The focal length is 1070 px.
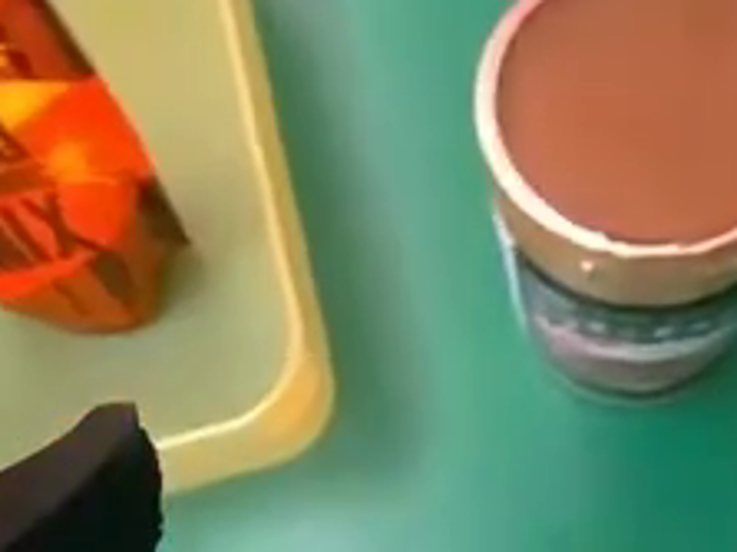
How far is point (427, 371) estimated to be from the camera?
0.933 feet

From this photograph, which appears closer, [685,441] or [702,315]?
[702,315]

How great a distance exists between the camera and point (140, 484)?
9.8cm

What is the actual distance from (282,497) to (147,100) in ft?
0.42

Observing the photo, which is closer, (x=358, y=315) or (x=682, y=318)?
(x=682, y=318)

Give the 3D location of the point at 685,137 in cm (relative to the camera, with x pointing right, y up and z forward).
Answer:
(5.3, 2.3, 17.5)

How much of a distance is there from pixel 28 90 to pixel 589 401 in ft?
0.50

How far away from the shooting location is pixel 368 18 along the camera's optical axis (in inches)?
12.80

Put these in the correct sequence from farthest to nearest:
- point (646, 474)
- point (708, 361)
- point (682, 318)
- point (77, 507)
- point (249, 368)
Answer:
point (249, 368)
point (646, 474)
point (708, 361)
point (682, 318)
point (77, 507)

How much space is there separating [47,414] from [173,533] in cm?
5.0

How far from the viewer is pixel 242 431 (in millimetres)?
226

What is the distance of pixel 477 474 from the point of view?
27.3cm

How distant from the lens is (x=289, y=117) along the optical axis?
1.047 feet

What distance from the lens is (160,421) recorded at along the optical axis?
0.29 metres

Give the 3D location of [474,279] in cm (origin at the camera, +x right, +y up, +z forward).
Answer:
(2.9, -0.1, 29.1)

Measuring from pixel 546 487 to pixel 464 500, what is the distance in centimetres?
2.1

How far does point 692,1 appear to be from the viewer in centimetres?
18.1

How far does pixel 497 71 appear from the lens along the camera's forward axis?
18.2 cm

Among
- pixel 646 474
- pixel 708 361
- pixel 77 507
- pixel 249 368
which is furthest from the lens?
pixel 249 368

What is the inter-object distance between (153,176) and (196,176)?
0.05 metres

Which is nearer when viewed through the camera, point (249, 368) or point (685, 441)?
point (685, 441)

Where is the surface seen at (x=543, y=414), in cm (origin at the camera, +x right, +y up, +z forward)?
(4.6, -3.6, 27.5)
